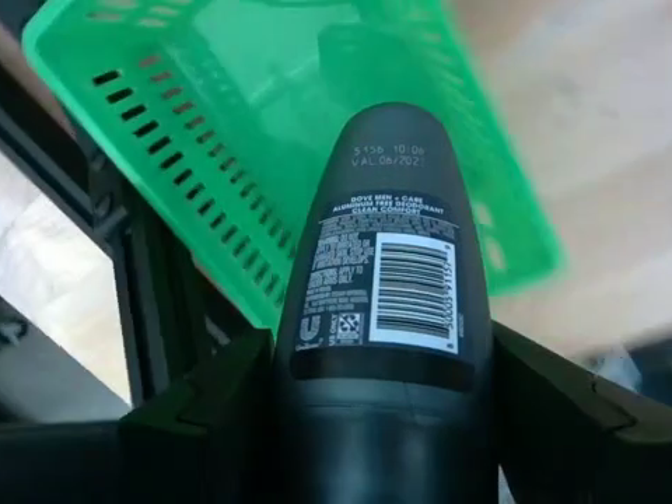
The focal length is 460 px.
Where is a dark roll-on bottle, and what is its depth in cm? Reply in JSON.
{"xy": [382, 361], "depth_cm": 7.2}
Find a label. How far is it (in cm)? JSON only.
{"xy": [380, 301], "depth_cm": 7.7}
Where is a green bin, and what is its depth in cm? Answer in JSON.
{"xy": [247, 91], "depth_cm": 18.7}
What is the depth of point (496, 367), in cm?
9.1
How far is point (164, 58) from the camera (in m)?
0.184
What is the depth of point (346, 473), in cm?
6.8
